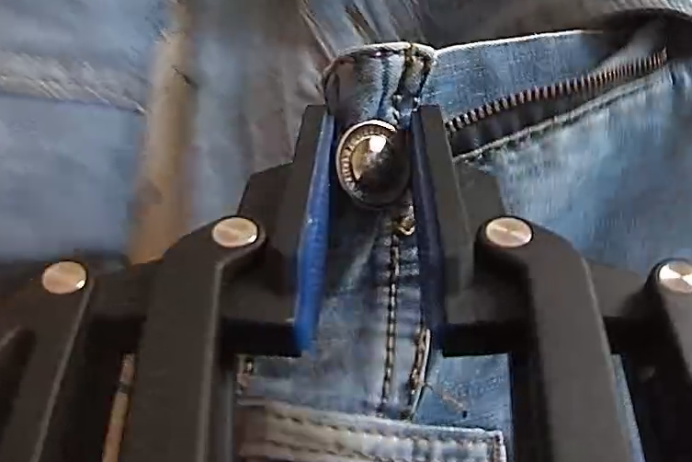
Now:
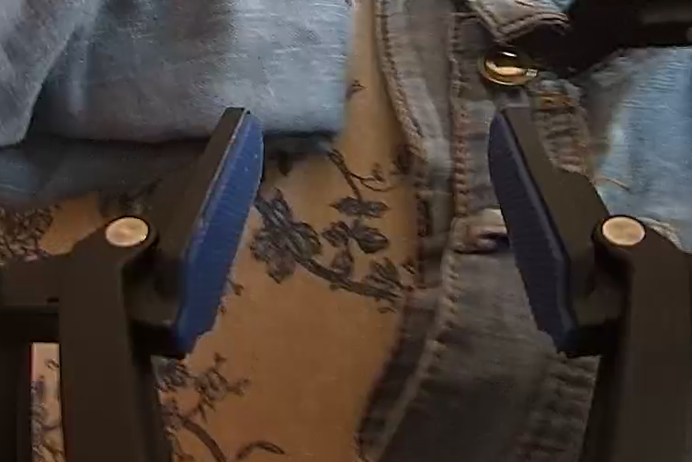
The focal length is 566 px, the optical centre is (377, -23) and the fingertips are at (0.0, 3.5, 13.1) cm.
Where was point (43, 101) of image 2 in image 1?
out of view
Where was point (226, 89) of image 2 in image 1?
out of view
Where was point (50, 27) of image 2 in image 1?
out of view
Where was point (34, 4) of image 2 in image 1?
out of view
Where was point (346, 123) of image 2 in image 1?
[134, 240]
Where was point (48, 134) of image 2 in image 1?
out of view
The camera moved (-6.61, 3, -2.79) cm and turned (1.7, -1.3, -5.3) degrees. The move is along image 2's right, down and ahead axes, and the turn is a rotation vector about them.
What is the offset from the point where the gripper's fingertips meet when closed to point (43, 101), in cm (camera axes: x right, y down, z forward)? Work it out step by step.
Match in image 1: out of view, so can't triangulate
Estimated depth ≈ 12.4 cm
Right of the camera ≈ -8.5 cm
Down from the camera ≈ 3.2 cm
Offset = (right, down, depth) − fingertips = (-8.5, 3.2, 12.4) − (0.0, 3.5, 13.1) = (-8.5, -0.3, -0.7) cm
Is that point where the fingertips would close? no
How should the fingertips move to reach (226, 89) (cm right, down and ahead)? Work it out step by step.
Match in image 1: out of view, so can't triangulate
Estimated depth ≈ 13.8 cm
Right of the camera = (x − centre x) × depth / focal length = (226 − 377) × 13.8 / 566 = -3.7 cm
Down from the camera = (y − centre y) × depth / focal length = (89 − (-23)) × 13.8 / 566 = 2.7 cm
Offset = (right, down, depth) − fingertips = (-3.7, 2.7, 13.8) − (0.0, 3.5, 13.1) = (-3.7, -0.8, 0.7) cm
Is that point where the fingertips would close? maybe
